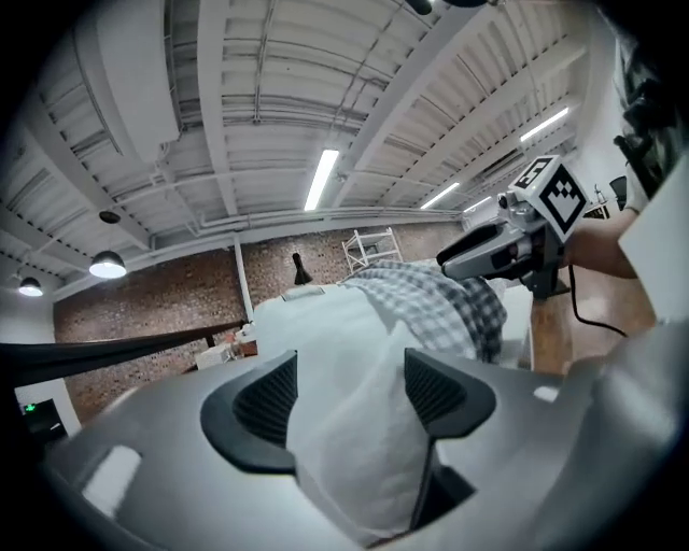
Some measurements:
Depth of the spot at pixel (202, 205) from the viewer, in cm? Somewhere near 203.1 cm.
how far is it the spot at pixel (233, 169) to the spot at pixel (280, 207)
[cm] Just about 127.6 cm.
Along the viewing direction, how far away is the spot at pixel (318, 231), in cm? Its depth is about 345.5 cm.
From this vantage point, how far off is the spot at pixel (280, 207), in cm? Maybe 301.5 cm.
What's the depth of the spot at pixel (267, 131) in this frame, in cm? That's 147.1 cm.
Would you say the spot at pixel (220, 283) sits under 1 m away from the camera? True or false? false
